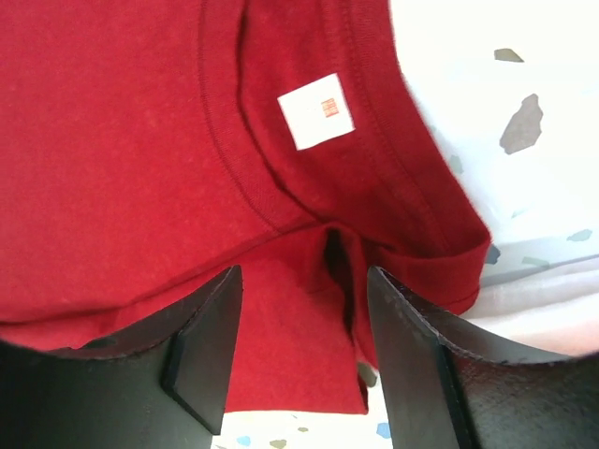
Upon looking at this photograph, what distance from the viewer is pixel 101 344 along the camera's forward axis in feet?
0.236

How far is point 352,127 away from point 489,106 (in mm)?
54

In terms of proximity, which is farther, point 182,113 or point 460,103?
point 182,113

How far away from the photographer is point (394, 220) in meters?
0.169

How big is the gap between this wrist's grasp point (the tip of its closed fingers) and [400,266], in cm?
4.7

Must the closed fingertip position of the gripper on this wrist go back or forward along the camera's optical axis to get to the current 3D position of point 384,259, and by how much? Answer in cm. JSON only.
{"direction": "forward", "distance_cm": 2.1}

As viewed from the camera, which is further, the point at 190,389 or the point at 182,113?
the point at 182,113

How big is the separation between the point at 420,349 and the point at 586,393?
0.143 feet

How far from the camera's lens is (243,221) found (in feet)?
0.659

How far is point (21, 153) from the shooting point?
0.790ft

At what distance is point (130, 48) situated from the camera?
7.16 inches

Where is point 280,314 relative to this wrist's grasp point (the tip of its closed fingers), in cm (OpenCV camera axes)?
(-1.3, 2.8, 5.1)

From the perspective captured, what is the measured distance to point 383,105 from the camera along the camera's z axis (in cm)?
15.2

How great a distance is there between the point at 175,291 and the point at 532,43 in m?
0.227

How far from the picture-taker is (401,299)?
10.4 cm

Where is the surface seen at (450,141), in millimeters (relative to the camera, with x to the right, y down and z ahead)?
(59, -36, 150)

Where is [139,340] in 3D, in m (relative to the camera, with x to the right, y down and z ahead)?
(-0.034, 0.023, 0.075)

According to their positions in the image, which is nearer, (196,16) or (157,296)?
(196,16)

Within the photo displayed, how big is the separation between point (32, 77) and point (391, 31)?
20.5 centimetres

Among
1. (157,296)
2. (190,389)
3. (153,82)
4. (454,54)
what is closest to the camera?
(190,389)

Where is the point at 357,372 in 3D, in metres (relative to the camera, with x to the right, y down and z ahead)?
(0.027, 0.077, 0.198)

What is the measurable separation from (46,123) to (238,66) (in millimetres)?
140

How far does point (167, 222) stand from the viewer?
8.69 inches

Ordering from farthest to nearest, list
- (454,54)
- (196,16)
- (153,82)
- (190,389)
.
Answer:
(153,82)
(196,16)
(454,54)
(190,389)

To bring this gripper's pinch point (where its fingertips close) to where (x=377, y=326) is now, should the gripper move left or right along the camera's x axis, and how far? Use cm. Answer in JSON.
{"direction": "right", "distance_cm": 2.6}

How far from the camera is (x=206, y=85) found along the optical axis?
176mm

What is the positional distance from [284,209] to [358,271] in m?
0.049
